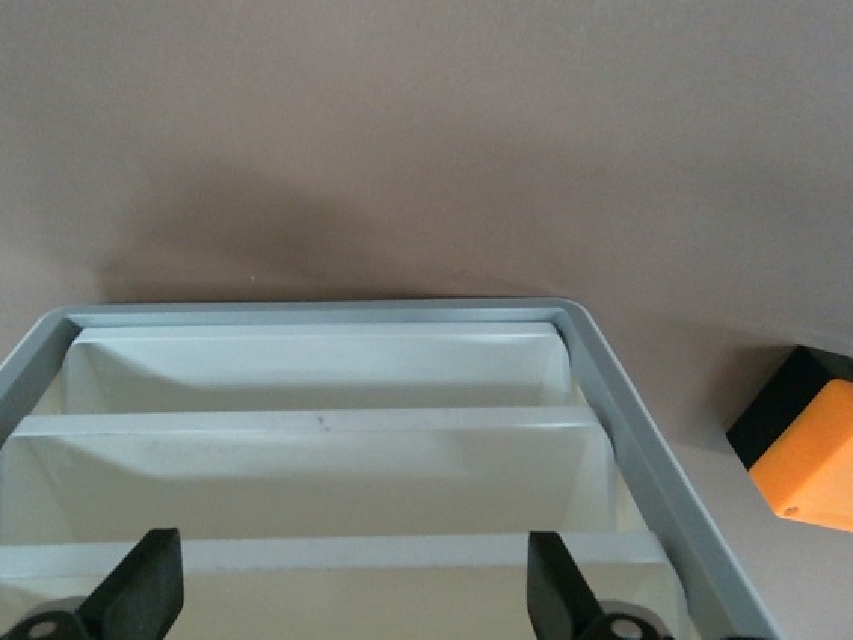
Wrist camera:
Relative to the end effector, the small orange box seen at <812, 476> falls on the right.
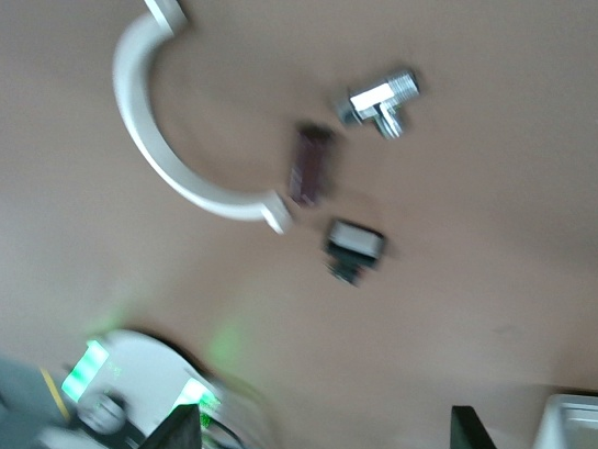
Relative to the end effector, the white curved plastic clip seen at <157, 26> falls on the left.
